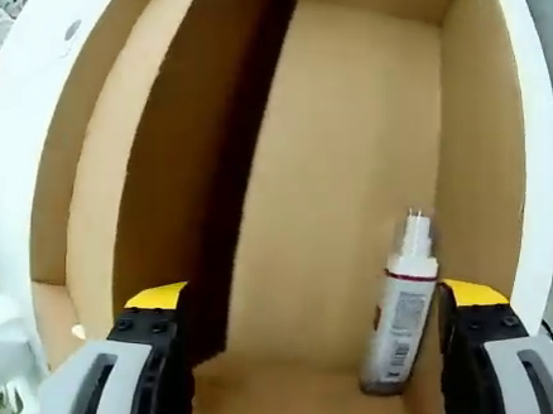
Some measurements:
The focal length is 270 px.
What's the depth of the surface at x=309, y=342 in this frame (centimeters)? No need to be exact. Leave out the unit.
17
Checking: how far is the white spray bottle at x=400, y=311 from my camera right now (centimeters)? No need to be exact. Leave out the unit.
13
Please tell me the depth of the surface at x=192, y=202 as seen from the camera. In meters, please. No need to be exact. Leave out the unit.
0.14
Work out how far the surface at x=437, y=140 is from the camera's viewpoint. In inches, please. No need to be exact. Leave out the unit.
6
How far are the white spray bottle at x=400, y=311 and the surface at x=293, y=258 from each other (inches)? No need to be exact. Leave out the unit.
3
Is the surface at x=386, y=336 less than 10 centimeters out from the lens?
no
